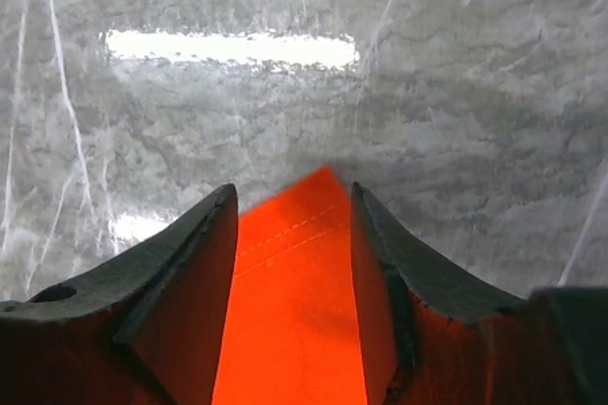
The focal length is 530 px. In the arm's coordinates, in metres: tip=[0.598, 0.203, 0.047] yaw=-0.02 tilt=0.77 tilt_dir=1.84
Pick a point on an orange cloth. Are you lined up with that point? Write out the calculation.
Orange cloth: pixel (289, 397)
Going straight down, the gripper lands at: (315, 177)
Gap right in the picture ≈ -0.010 m
Gap up in the picture ≈ -0.082 m
Picture right, in the arm's axes = (cos(yaw), sin(yaw)) = (cos(-0.02), sin(-0.02)) = (1.000, -0.020)
Picture up, in the arm's axes = (-sin(yaw), cos(yaw)) = (0.020, 1.000)
Move = gap right × picture right + gap up × picture up = -0.010 × (1.000, -0.020) + (-0.082) × (0.020, 1.000) = (-0.012, -0.082) m
Goal = tip + move = (0.598, 0.203) + (-0.012, -0.082) = (0.586, 0.121) m
Distance to move = √((-0.012)² + (-0.082)²) = 0.083 m
Lined up (within 0.02 m)? 0.083 ≥ 0.02, so no
